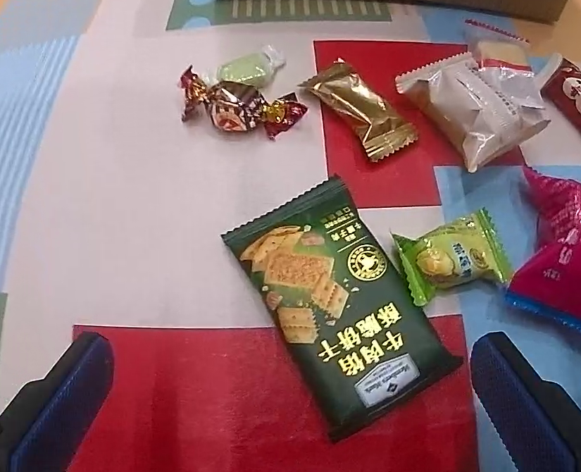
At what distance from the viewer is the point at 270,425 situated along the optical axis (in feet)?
0.46

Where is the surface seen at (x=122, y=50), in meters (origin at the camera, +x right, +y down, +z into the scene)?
(-0.097, -0.106, 0.221)

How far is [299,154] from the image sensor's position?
0.611 feet

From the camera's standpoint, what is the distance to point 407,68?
208 mm

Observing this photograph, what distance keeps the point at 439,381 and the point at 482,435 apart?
0.03 metres

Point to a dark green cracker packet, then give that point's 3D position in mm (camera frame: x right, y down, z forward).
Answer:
(332, 303), at (14, 23, 146)

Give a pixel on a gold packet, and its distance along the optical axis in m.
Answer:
(364, 110), 0.181 m

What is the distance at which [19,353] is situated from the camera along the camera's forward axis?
0.489 feet

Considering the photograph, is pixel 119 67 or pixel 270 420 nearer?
pixel 270 420

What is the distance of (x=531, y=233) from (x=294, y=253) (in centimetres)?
10.4

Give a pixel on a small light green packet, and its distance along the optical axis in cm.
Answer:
[452, 258], 14.9 cm

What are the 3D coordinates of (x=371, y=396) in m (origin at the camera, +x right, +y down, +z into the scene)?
(0.026, 0.052, 0.131)

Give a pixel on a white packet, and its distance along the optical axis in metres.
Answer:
[480, 106], 0.161 metres

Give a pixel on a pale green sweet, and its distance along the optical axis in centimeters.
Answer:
(251, 67), 19.6 centimeters

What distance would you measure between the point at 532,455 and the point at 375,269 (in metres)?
0.09

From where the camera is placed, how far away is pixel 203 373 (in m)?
0.15

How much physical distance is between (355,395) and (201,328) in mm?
61

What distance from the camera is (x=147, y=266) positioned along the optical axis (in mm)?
165

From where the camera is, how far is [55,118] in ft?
0.66

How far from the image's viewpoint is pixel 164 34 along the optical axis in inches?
8.86

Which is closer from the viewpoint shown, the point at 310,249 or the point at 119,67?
the point at 310,249

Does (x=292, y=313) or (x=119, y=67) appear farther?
(x=119, y=67)

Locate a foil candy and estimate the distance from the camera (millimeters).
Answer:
[237, 106], 178 millimeters
